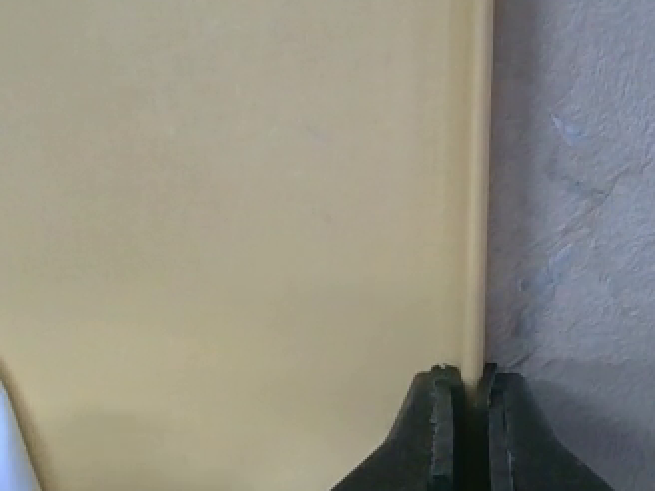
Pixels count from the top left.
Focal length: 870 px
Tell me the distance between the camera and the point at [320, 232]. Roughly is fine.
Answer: Approximately 16 centimetres.
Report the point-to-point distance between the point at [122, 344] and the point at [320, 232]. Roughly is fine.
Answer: Approximately 5 centimetres.
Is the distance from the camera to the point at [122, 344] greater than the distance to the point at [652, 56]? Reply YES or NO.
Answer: YES.
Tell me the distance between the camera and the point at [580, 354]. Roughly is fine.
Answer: Approximately 15 centimetres.
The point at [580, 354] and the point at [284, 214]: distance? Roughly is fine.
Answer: Approximately 6 centimetres.
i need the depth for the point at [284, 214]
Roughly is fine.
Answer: Approximately 16 centimetres.
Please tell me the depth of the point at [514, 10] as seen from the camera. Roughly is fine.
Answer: Approximately 14 centimetres.
